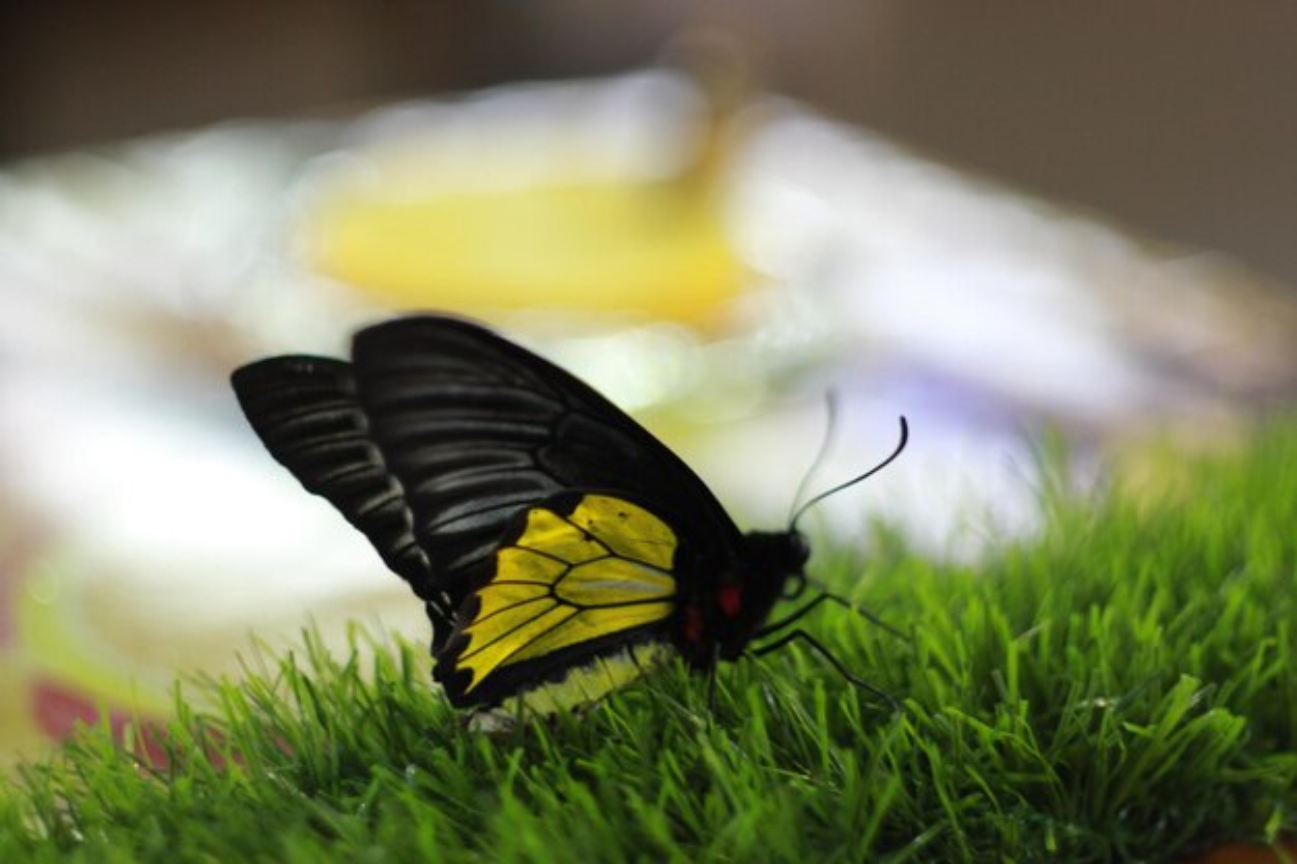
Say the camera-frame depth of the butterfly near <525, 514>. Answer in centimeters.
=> 27.3 cm
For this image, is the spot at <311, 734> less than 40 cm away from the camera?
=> Yep
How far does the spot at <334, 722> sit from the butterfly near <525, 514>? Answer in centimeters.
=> 4.1 cm
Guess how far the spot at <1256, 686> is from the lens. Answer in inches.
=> 11.9 in
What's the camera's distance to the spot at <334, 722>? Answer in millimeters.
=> 289 mm
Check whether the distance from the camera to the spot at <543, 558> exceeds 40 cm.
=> Nope
